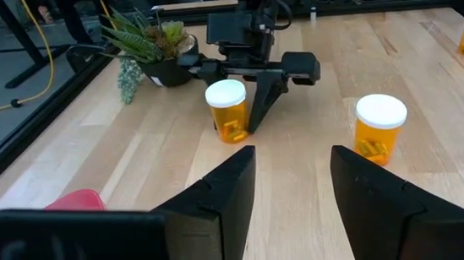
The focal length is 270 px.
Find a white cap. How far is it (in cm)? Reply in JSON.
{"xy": [382, 111], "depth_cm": 25.5}
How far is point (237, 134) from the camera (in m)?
0.33
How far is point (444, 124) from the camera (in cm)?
32.3
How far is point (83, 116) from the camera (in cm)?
40.5
